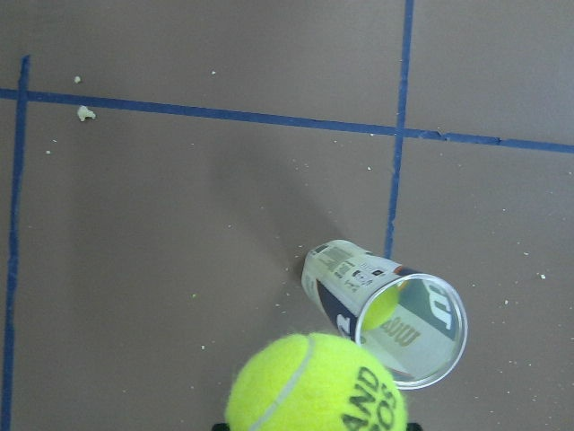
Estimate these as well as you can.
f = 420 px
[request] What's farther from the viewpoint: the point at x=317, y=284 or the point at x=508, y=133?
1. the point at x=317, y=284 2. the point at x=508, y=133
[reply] 2.
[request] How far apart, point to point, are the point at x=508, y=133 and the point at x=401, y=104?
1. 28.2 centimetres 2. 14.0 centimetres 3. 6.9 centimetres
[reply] 2.
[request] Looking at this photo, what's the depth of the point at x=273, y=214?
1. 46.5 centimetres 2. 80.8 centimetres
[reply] 1.
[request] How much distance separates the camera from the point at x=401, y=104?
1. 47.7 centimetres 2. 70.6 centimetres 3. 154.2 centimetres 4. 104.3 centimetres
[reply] 1.
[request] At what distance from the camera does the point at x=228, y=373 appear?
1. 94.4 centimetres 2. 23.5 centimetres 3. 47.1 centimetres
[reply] 3.
